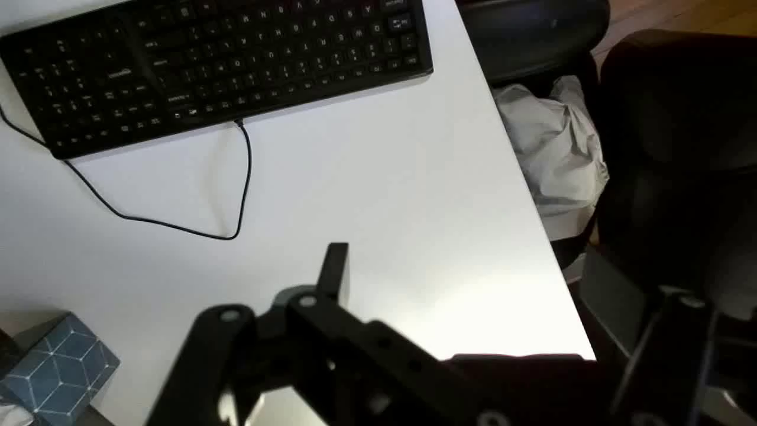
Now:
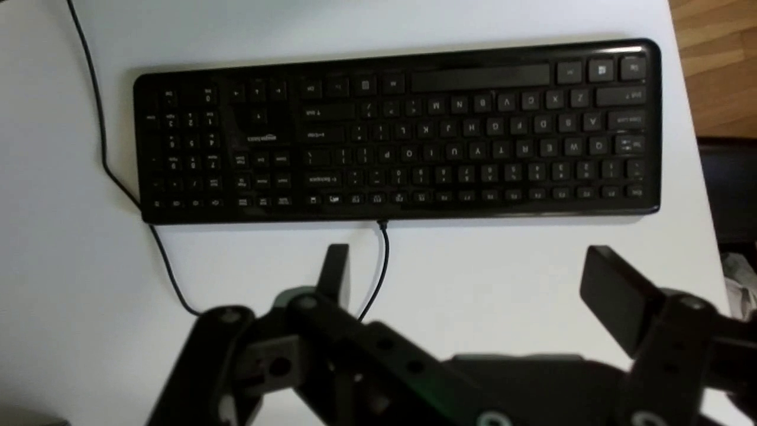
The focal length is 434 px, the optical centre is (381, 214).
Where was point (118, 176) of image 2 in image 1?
[21, 127]
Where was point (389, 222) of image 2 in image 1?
[244, 119]
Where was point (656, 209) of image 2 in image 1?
[431, 71]
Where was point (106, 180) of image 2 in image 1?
[13, 132]
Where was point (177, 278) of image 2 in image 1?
[103, 196]
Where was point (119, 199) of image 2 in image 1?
[29, 145]
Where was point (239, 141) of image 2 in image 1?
[102, 79]
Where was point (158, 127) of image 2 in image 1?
[33, 81]
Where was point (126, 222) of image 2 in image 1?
[43, 161]
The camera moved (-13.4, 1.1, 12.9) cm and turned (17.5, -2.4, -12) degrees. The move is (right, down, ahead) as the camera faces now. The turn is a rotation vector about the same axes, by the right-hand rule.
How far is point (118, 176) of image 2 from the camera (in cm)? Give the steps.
In image 1: (21, 127)
Lens distortion: small
Without the rotation = (21, 127) rotated by (-17.5, 2.4, 12) degrees = (74, 194)
Disparity in x = 74 - 118 = -44 px
Pixels from centre = 74 - 381 = -307 px
Depth = (focal length * move right - pixels from centre * move ahead) / disparity = (434 * (-13.4) - (-307) * 12.9) / (-44) = (-5815.6 - (-3960.3)) / (-44) = -1855.3 / (-44) = 42.2 cm
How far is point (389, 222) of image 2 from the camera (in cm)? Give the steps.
In image 1: (244, 119)
Lens distortion: small
Without the rotation = (244, 119) rotated by (-17.5, 2.4, 12) degrees = (275, 229)
Disparity in x = 275 - 389 = -114 px
Pixels from centre = 275 - 381 = -106 px
Depth = (focal length * move right - pixels from centre * move ahead) / disparity = (434 * (-13.4) - (-106) * 12.9) / (-114) = (-5815.6 - (-1367.4)) / (-114) = -4448.2 / (-114) = 39.0 cm
